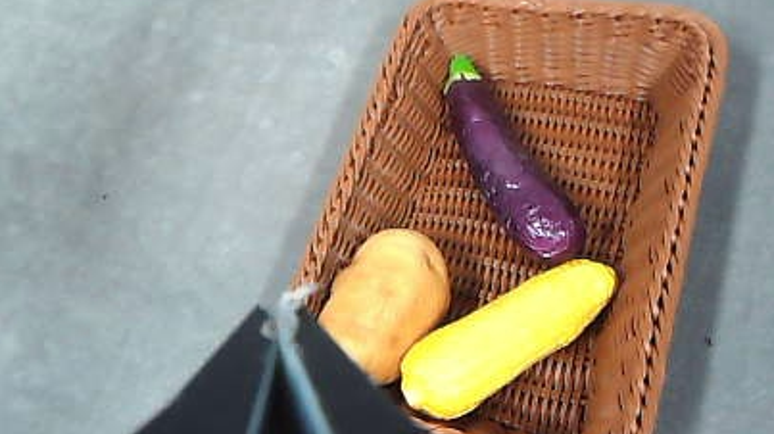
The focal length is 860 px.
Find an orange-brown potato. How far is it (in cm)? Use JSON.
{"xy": [387, 298], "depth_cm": 45.2}
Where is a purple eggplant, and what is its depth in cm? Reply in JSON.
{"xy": [513, 171], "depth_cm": 49.1}
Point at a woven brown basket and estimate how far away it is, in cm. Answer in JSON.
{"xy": [678, 120], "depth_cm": 49.2}
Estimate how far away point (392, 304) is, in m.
0.451
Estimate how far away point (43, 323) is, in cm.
59.0
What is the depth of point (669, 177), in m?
0.468
